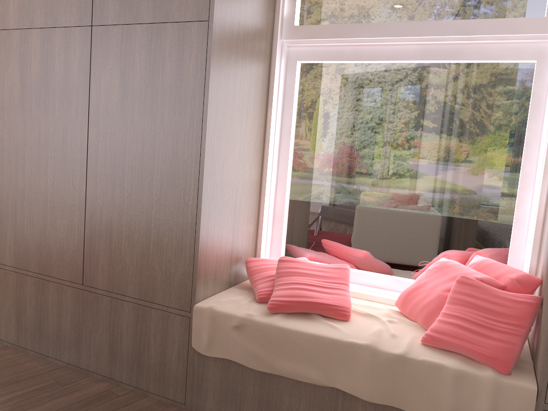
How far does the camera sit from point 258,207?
8.82 feet

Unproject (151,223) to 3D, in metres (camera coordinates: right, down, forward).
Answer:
(-0.59, 0.09, 2.27)

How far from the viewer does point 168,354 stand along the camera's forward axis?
90.2 inches

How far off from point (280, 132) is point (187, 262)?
37.8 inches

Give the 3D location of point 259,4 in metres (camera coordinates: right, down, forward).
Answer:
(-0.07, -1.02, 2.41)

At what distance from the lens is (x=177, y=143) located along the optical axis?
2178 mm

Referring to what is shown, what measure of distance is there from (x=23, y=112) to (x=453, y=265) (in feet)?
7.74

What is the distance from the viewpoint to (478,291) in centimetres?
193

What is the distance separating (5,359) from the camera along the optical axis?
262 centimetres

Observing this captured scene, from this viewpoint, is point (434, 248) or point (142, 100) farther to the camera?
point (434, 248)

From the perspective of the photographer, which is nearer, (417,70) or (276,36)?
(417,70)

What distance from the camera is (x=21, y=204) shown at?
104 inches

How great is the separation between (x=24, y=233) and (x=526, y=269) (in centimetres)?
261

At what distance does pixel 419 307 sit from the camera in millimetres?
2121

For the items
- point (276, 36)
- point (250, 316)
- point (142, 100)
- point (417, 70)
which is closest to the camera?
point (250, 316)

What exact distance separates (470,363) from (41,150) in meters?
2.31

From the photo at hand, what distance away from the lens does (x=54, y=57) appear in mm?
2458

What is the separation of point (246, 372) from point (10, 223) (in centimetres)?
162

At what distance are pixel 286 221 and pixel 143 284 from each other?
89 centimetres

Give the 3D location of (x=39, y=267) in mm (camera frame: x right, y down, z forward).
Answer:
(-1292, 341, 2620)

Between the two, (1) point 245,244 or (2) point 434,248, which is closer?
(2) point 434,248

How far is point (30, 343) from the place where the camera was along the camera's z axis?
2697 mm

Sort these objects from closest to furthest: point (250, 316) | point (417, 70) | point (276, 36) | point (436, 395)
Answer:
1. point (436, 395)
2. point (250, 316)
3. point (417, 70)
4. point (276, 36)
